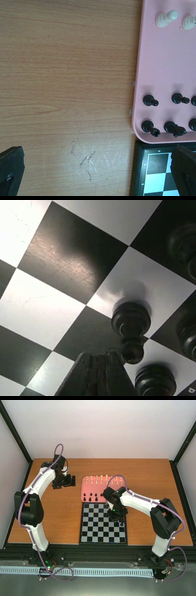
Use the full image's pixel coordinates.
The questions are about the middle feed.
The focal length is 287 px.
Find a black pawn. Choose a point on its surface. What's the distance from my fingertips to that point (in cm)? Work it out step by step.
Where the fingertips would meet: pixel (100, 367), depth ~ 9.5 cm
Black pawn: pixel (131, 328), depth ~ 11.0 cm
Forward = object depth - fingertip depth = 11.0 - 9.5 = 1.5 cm
Right of the fingertips ~ 1.2 cm
Down from the fingertips ~ -1.0 cm
Distance = sqrt(forward**2 + right**2 + down**2) = sqrt(1.5**2 + 1.2**2 + (-1.0)**2) = 2.2 cm
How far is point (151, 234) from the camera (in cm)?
10.1
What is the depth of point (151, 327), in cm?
12.1
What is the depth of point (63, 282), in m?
0.114
